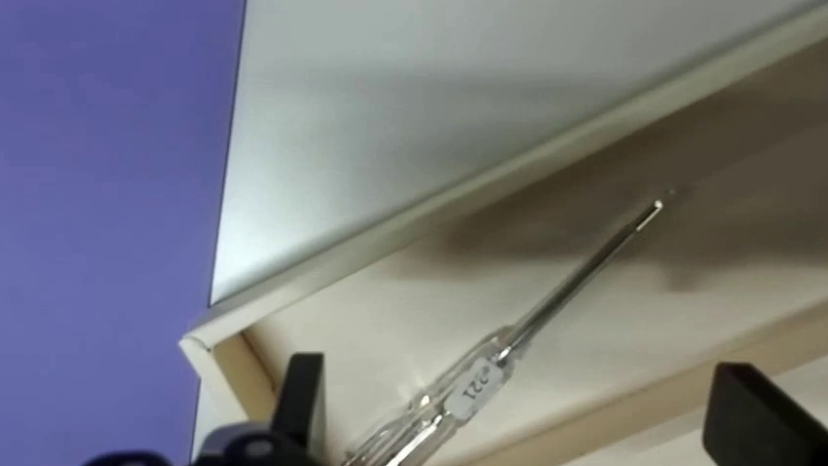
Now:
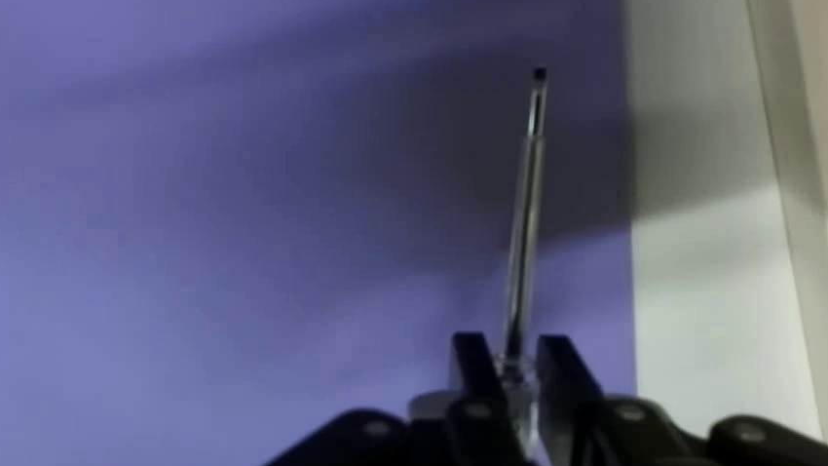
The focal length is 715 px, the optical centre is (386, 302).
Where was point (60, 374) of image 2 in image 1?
out of view
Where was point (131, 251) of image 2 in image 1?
out of view
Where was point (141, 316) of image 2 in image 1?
out of view
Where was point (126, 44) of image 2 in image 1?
out of view
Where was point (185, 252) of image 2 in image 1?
out of view
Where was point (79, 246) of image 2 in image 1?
out of view
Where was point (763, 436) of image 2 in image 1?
on the gripper
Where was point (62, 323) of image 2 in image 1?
out of view
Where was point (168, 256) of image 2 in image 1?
out of view
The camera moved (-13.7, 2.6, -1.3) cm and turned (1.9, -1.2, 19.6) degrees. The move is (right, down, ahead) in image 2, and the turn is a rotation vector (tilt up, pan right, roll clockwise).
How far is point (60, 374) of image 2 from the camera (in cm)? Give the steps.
In image 1: out of view, so can't triangulate
Estimated depth ≈ 23.5 cm
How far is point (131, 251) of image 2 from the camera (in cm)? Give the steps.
In image 1: out of view, so can't triangulate
Estimated depth ≈ 22.5 cm
